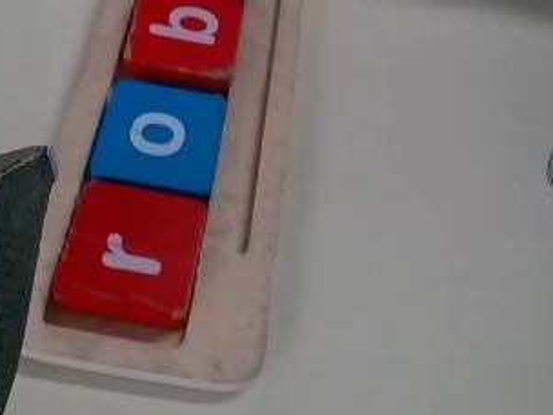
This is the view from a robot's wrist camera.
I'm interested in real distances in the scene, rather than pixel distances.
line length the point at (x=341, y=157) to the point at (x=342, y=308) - 4.4 centimeters
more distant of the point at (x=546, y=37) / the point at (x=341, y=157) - The point at (x=546, y=37)
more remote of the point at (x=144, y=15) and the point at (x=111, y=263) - The point at (x=144, y=15)
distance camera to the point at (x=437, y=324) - 18.6 centimeters
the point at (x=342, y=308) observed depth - 18.3 centimeters
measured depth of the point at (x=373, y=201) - 19.9 centimeters
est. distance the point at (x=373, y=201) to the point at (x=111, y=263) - 7.3 centimeters
